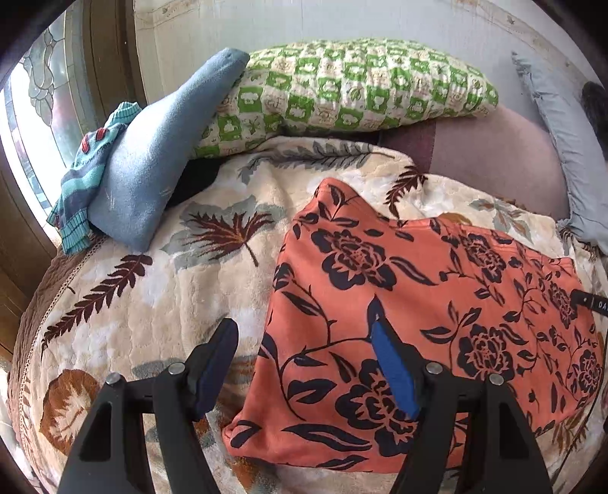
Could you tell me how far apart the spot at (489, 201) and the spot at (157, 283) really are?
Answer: ~54.5 centimetres
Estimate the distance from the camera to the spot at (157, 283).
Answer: ~21.9 centimetres
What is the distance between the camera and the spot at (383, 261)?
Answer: ~19.6 centimetres
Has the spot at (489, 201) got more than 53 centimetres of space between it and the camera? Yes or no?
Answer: no
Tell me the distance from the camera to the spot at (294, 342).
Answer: ~14.5 centimetres
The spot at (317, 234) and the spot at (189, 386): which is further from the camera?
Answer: the spot at (317, 234)
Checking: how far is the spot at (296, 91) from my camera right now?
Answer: ~27.8 centimetres
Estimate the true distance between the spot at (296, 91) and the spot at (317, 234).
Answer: ~24.2 centimetres
